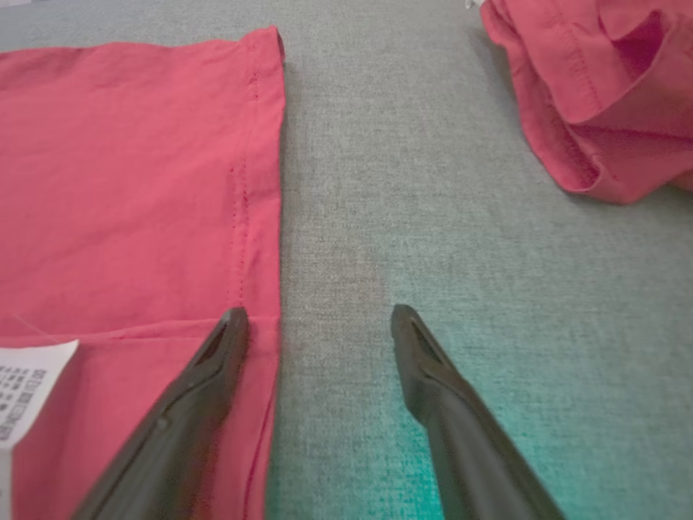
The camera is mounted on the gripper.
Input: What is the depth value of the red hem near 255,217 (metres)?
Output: ~0.123 metres
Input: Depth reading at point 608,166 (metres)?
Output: ~0.136 metres
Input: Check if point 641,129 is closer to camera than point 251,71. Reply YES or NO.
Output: YES
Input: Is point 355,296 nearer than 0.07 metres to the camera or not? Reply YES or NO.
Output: NO
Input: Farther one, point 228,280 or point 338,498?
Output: point 228,280
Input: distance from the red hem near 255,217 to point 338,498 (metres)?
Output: ~0.089 metres
